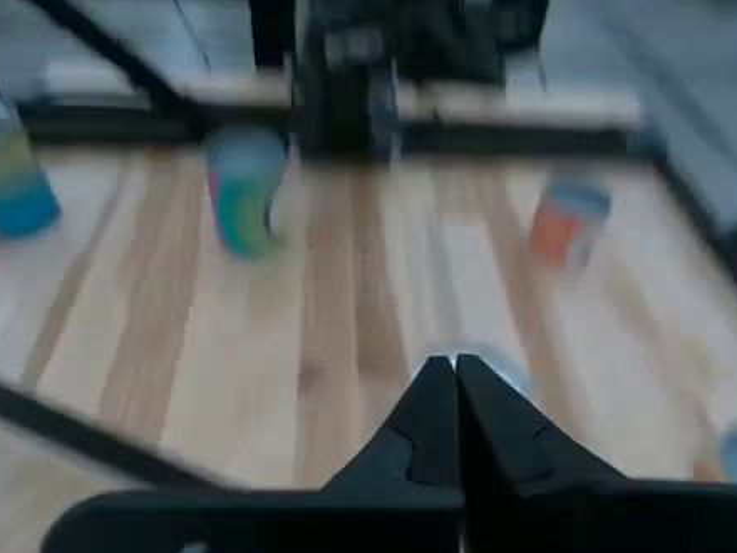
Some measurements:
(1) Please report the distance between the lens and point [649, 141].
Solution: I'd say 0.664 m.
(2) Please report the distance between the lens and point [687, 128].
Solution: I'd say 2.644 m.
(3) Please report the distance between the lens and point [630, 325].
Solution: I'd say 0.462 m.
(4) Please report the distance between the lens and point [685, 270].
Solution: I'd say 0.520 m.
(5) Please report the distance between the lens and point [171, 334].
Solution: I'd say 0.427 m.
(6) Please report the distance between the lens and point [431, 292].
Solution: I'd say 0.477 m.
